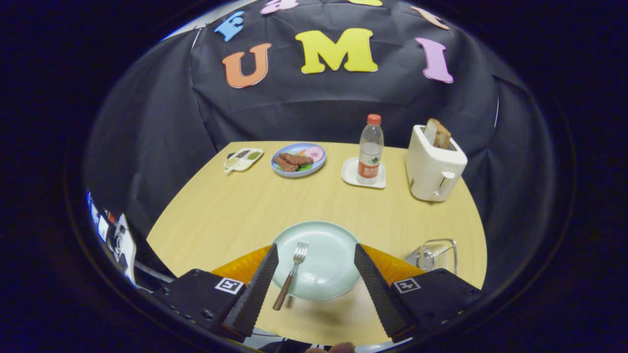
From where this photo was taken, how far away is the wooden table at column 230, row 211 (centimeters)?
around 40.7 centimeters
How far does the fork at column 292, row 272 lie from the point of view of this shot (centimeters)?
around 25.0 centimeters
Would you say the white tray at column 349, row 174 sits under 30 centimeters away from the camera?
no
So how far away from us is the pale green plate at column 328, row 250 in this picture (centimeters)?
around 29.6 centimeters
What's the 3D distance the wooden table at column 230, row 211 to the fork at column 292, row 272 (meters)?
around 0.279 meters
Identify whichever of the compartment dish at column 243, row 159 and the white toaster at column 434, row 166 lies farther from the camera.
the compartment dish
